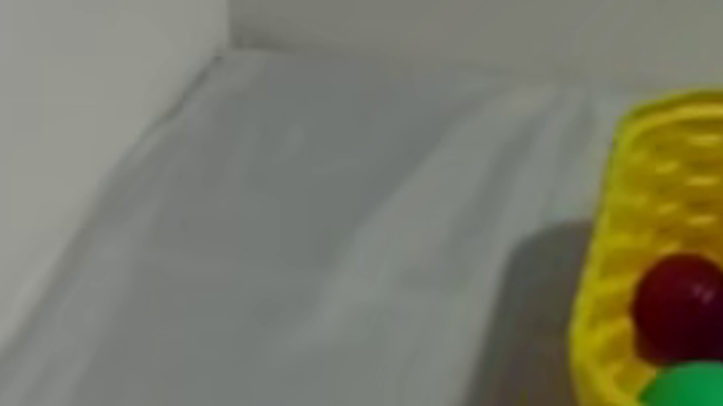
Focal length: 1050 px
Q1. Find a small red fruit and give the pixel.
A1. (681, 297)

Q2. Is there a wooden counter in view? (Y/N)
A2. N.

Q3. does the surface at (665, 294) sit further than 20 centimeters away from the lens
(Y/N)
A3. Y.

